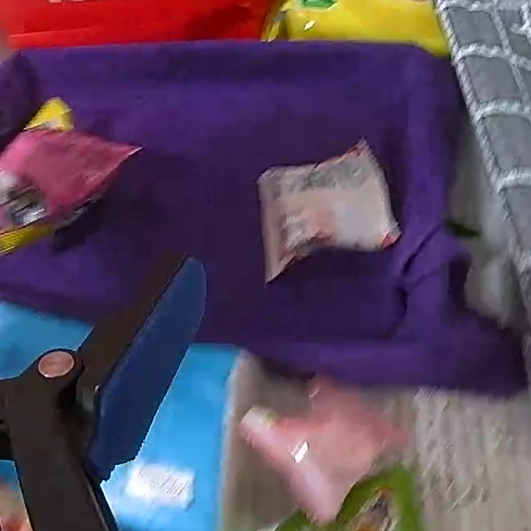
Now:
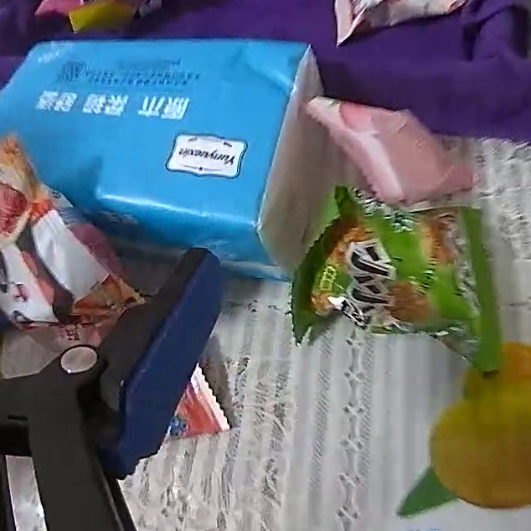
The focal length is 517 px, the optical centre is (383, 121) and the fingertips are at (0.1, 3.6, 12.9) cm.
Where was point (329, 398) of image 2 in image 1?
out of view
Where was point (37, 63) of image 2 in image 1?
out of view
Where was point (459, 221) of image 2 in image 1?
[391, 505]
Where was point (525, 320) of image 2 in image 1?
out of view
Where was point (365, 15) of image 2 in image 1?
[295, 252]
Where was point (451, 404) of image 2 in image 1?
out of view
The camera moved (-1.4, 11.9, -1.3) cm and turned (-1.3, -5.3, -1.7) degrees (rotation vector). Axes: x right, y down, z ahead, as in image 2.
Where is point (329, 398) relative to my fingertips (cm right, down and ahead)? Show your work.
Same point in image 1: out of view, so can't triangulate
Depth by eye ≈ 16.7 cm
Right of the camera ≈ -1.9 cm
Down from the camera ≈ 10.0 cm
Offset = (right, down, depth) - fingertips = (-1.9, 10.0, 16.7) - (0.1, 3.6, 12.9) = (-2.0, 6.4, 3.8) cm
Between the fingers? no
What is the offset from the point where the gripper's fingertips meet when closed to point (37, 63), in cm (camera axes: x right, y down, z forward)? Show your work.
Same point in image 1: out of view, so can't triangulate
Depth by eye ≈ 20.7 cm
Right of the camera ≈ -16.7 cm
Down from the camera ≈ -2.8 cm
Offset = (right, down, depth) - fingertips = (-16.7, -2.8, 20.7) - (0.1, 3.6, 12.9) = (-16.8, -6.4, 7.8) cm
Between the fingers? no
